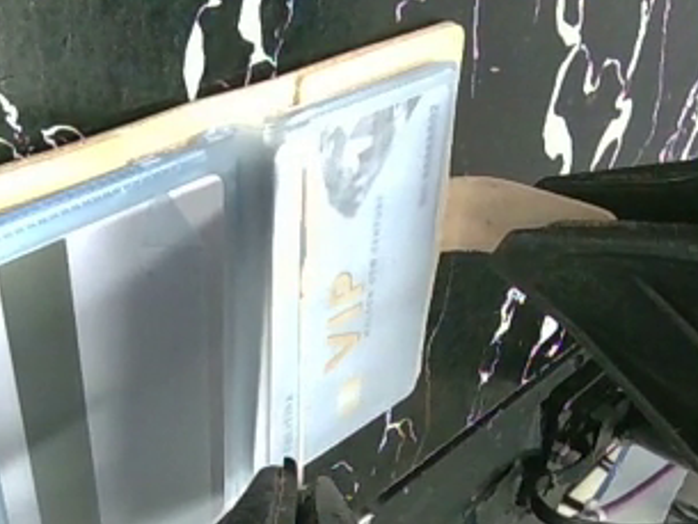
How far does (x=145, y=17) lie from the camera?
5.89 inches

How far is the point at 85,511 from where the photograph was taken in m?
0.164

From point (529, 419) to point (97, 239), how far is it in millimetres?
271

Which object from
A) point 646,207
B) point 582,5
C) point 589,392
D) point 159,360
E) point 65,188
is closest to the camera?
point 65,188

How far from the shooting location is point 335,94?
0.188 metres

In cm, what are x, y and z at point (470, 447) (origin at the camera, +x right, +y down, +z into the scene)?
(4.6, 7.1, 33.8)

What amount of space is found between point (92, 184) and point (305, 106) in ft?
0.171

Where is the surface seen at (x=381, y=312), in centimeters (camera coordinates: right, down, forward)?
(0.8, 1.3, 22.3)

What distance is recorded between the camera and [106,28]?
0.474 ft

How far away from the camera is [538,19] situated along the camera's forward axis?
0.252 meters

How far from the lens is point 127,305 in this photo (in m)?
0.155

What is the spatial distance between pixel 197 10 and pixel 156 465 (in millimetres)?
87

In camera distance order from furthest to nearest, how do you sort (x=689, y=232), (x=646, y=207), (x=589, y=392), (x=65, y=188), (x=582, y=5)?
1. (x=589, y=392)
2. (x=582, y=5)
3. (x=646, y=207)
4. (x=689, y=232)
5. (x=65, y=188)

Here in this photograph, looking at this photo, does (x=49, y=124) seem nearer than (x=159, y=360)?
Yes

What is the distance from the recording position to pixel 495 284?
297 mm

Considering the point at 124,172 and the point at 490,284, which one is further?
the point at 490,284

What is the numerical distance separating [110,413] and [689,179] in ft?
0.478

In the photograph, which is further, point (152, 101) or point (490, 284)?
point (490, 284)

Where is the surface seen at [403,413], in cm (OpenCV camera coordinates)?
(1.7, 4.8, 28.0)

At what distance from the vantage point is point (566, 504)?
46.3 centimetres

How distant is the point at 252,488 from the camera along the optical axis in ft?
0.427

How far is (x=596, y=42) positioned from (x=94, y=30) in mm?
184
